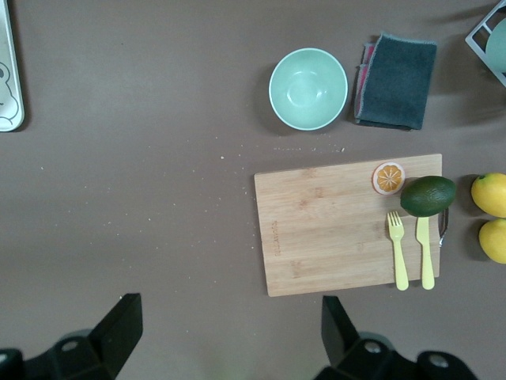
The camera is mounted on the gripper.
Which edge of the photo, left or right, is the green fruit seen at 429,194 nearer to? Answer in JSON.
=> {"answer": "right"}
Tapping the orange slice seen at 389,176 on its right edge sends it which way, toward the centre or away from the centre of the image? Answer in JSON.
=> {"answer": "toward the centre"}
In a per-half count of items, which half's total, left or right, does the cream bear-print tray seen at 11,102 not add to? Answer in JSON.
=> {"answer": "right"}
